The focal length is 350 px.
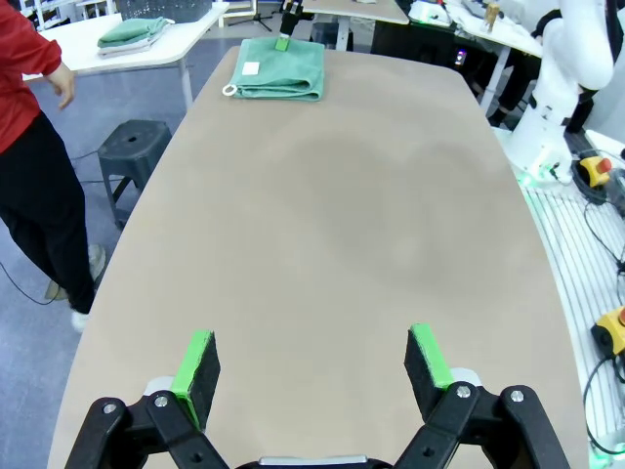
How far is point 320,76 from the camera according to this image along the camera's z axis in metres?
0.663

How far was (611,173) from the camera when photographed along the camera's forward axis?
76.9 cm

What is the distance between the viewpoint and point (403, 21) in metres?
1.440

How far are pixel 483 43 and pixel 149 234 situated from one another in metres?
2.585

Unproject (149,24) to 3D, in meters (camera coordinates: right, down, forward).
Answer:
(-0.485, -0.649, 0.847)

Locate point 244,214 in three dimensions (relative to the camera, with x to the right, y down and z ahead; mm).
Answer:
(-86, -34, 453)

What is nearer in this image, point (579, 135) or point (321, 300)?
point (321, 300)

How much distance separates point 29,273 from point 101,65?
45.18 inches

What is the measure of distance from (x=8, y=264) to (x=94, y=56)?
48.49 inches

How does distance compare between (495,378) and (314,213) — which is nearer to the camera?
(495,378)

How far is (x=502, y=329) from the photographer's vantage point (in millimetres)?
373

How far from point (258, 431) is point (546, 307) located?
1.265 ft

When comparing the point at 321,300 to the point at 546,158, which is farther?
the point at 546,158

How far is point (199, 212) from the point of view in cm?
45.1

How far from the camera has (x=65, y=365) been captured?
1.104 m

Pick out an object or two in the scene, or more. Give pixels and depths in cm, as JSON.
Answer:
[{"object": "dark stool", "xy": [133, 146], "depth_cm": 123.9}]

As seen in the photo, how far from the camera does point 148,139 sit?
1265 millimetres

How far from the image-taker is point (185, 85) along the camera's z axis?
1.094m
